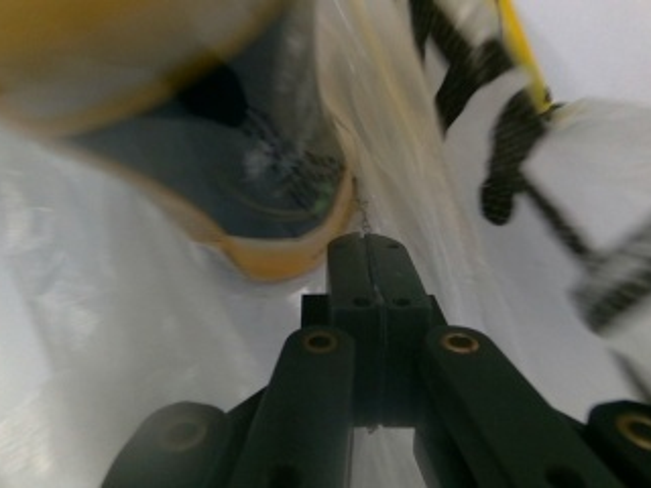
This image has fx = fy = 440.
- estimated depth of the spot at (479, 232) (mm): 163
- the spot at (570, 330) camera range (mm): 141
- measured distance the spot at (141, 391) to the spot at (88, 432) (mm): 23
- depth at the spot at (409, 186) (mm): 170
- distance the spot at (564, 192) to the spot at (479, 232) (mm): 31
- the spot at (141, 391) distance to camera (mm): 163
